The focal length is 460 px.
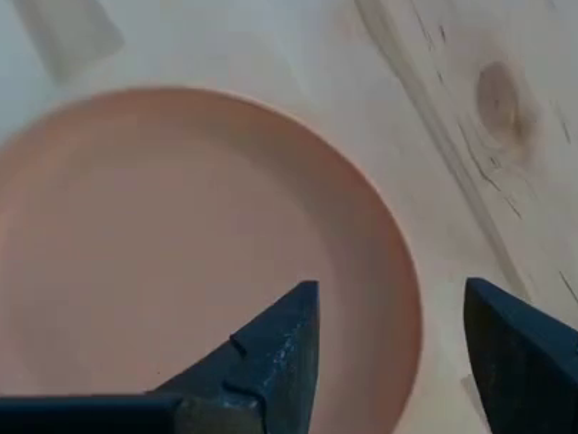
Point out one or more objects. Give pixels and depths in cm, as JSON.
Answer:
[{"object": "peach plate", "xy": [156, 263], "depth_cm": 20.1}]

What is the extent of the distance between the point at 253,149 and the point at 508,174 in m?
0.10

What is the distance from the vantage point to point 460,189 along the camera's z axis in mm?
182

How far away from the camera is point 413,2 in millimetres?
171

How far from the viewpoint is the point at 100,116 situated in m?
0.19

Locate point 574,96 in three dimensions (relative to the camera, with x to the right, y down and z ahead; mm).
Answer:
(113, -48, 170)

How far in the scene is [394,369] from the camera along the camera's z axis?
0.616ft

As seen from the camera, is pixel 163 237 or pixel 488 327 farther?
pixel 163 237

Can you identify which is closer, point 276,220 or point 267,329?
point 267,329

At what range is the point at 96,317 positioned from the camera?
20.9 cm

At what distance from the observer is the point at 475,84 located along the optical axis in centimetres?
17.4

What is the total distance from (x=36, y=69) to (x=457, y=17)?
163mm

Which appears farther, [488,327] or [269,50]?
[269,50]

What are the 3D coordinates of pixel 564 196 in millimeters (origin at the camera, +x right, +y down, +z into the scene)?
(114, -9, 178)

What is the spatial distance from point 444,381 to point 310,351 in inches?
5.44

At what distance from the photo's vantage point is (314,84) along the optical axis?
18.1 centimetres

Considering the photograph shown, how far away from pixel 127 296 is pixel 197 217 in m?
0.05

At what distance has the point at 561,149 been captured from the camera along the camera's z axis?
0.17 metres
